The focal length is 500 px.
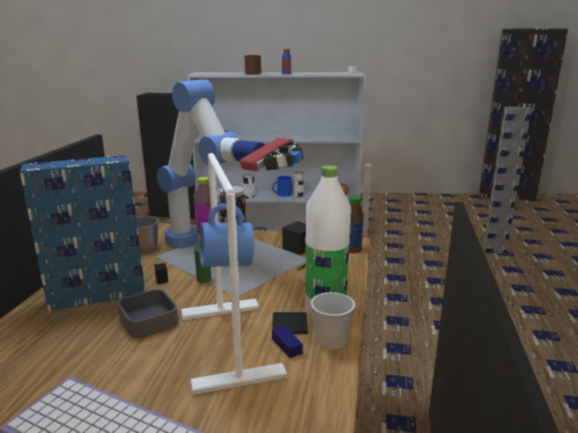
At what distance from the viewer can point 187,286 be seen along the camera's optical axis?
1152 mm

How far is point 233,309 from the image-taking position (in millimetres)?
788

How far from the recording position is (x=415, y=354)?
74.25 inches

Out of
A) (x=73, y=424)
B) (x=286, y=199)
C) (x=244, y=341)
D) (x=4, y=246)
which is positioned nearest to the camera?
(x=73, y=424)

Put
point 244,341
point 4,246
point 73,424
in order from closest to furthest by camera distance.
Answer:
point 73,424, point 244,341, point 4,246

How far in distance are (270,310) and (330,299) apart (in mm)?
154

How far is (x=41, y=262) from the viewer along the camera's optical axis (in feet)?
3.314

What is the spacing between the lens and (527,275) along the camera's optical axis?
2.482m

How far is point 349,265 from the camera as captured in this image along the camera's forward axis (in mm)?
1250

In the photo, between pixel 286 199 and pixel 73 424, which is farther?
pixel 286 199

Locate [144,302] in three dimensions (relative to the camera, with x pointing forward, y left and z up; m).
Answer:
(1.058, 0.307, -0.184)

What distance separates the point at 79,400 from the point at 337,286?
1.649ft

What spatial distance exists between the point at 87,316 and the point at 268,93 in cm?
175.5

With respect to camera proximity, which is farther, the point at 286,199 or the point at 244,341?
the point at 286,199

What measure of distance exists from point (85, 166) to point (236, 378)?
0.507 metres

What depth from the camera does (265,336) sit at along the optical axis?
37.97 inches

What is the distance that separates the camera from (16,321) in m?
1.016

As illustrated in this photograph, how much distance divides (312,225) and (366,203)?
1.948m

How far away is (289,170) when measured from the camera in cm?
268.8

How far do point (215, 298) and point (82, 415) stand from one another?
0.402m

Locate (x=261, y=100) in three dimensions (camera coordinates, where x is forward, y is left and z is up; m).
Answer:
(2.556, 0.142, 0.598)

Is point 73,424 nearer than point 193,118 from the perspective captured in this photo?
Yes

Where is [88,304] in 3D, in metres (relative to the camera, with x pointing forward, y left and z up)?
(1.076, 0.436, -0.191)
